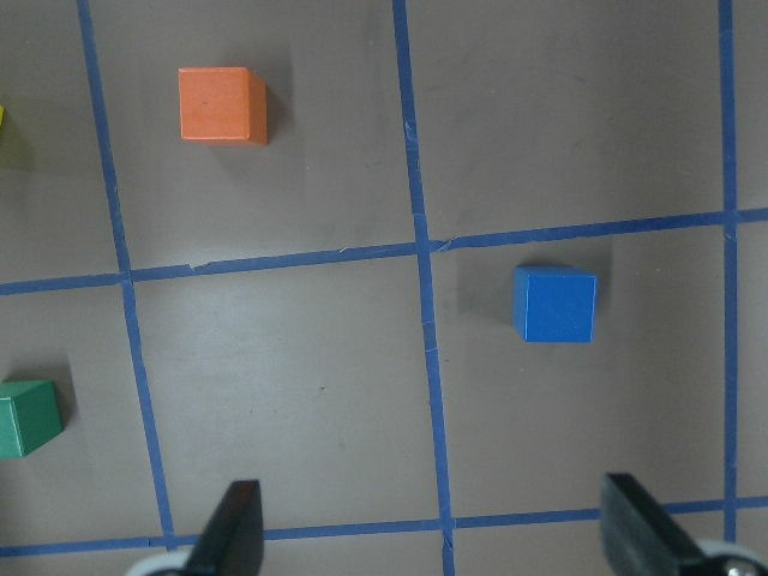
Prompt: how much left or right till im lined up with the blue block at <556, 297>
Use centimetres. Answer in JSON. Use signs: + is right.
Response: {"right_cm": 10.7}

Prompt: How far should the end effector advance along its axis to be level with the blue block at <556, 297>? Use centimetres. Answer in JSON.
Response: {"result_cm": 23.8}

